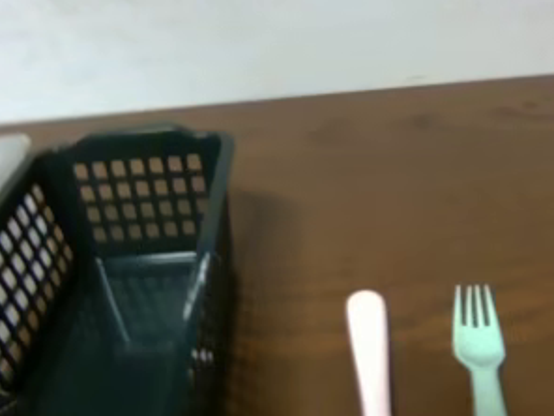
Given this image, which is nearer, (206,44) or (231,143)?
(231,143)

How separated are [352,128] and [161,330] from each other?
27.1 cm

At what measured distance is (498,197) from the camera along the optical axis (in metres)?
0.427

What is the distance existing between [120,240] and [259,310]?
0.373 feet

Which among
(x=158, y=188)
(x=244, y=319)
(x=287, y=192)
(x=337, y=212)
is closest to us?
(x=244, y=319)

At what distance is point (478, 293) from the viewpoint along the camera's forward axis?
34.7cm

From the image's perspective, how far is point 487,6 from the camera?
0.555 meters

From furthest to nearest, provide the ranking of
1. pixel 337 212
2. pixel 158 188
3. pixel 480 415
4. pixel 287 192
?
pixel 287 192 > pixel 337 212 > pixel 158 188 > pixel 480 415

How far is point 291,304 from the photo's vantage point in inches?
14.26

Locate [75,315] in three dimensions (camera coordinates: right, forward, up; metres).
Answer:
(-0.123, 0.377, -0.066)

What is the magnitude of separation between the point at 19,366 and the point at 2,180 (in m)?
0.102

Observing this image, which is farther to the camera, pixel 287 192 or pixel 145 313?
pixel 287 192

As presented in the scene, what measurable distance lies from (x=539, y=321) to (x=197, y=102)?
398 millimetres

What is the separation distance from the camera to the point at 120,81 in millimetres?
599

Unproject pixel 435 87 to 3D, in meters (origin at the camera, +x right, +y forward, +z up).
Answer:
(0.157, 0.597, 0.119)

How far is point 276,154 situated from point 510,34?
0.843 feet

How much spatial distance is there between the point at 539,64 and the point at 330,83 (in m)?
0.207

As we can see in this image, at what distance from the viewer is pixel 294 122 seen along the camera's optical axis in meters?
0.568

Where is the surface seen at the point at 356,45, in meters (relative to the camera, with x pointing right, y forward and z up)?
(0.076, 0.577, 0.153)

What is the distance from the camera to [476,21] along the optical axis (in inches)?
22.17

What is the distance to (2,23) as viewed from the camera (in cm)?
57.3

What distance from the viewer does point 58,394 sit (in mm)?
325
